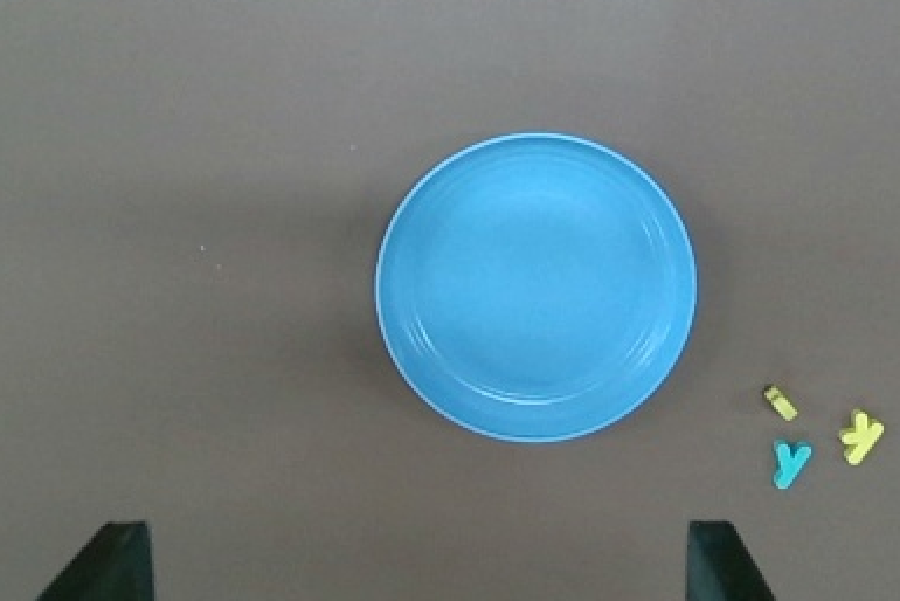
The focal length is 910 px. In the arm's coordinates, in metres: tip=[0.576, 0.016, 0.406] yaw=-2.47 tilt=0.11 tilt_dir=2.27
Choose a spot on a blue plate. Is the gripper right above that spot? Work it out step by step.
Blue plate: at (536, 260)
Going straight down, the gripper lands at: (460, 169)
Offset right in the picture ≈ 0.047 m
Offset up in the picture ≈ -0.060 m
Picture right, in the arm's axes = (cos(yaw), sin(yaw)) = (cos(-2.47), sin(-2.47)) = (-0.783, -0.622)
Picture up, in the arm's axes = (-sin(yaw), cos(yaw)) = (0.622, -0.783)
Move = offset right · picture right + offset up · picture up = 0.047 · (-0.783, -0.622) + (-0.060) · (0.622, -0.783) = (-0.074, 0.018) m
Goal = tip + move = (0.576, 0.016) + (-0.074, 0.018) = (0.502, 0.034) m
Distance to move = √((-0.074)² + 0.018²) = 0.076 m
Lined up (within 0.02 m)? 0.076 ≥ 0.02, so no
